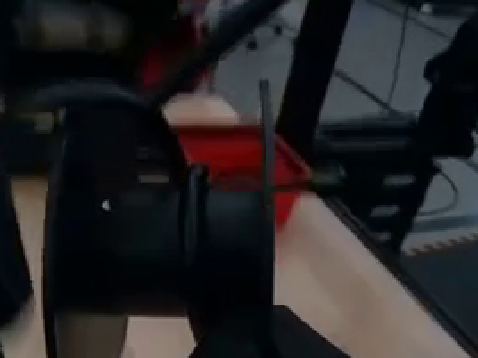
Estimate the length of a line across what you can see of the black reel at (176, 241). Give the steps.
Physical span ≈ 4.5 cm
Edges: (43, 254), (274, 233)
Apparent span = sqrt((274 - 43)^2 + (254 - 233)^2) = 232 px
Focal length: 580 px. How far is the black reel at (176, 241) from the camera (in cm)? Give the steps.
Depth = focal length * physical span / apparent span = 580 * 4.5 / 232 = 11.2 cm
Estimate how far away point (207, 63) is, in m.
0.539
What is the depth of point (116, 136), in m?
0.128
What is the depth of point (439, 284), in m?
1.836
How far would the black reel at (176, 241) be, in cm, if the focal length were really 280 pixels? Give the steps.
Depth = focal length * physical span / apparent span = 280 * 4.5 / 232 = 5.4 cm
